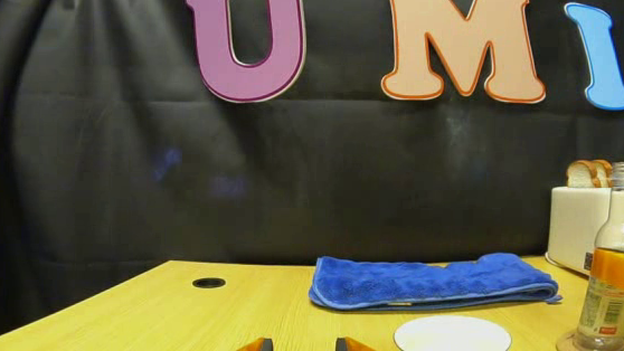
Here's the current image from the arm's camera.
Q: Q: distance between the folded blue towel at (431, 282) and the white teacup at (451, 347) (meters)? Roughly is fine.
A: It's about 0.20 m.
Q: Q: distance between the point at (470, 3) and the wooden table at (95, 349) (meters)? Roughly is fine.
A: It's about 0.85 m.
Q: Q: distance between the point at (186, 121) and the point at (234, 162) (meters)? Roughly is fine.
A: It's about 0.14 m.
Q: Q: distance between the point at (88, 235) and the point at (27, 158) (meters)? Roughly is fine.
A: It's about 0.22 m.
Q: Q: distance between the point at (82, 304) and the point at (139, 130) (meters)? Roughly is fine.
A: It's about 0.41 m.
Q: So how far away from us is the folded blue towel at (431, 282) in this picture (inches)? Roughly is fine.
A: I'd estimate 16 in.
